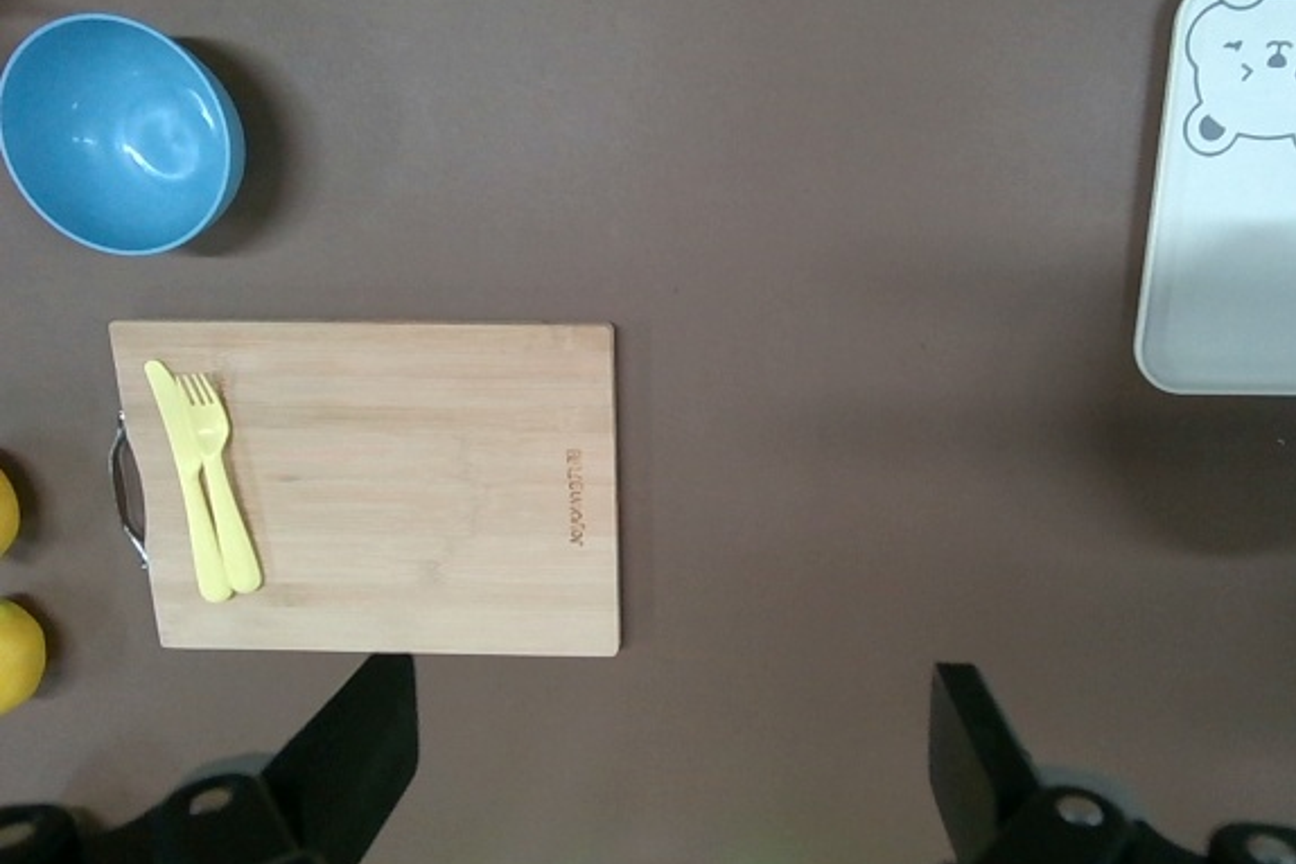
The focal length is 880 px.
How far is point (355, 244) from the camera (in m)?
0.568
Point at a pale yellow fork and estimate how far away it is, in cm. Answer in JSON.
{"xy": [208, 413], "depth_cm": 57.8}
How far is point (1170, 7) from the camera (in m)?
0.536
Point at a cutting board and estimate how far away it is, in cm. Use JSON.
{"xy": [423, 470], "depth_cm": 59.0}
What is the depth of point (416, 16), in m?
0.536
